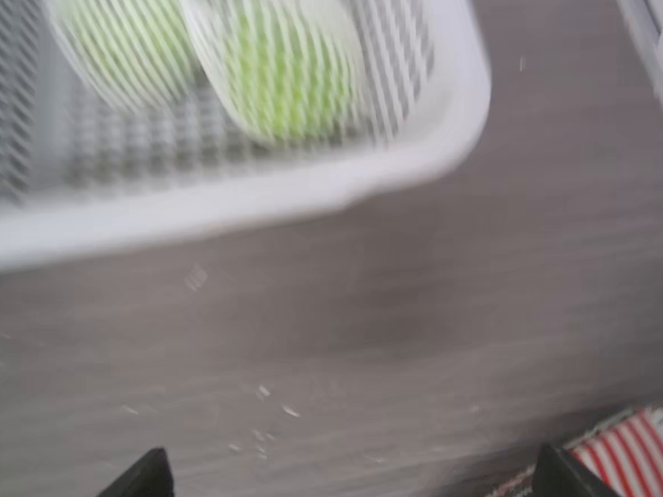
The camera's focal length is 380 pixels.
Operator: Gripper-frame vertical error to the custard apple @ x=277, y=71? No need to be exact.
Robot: up: 76 millimeters
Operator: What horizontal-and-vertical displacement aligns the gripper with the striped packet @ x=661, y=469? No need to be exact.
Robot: right: 135 millimeters, down: 73 millimeters
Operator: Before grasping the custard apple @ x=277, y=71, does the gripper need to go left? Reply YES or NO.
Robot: YES
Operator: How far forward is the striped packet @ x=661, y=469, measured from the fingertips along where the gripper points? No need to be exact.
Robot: approximately 51 millimeters
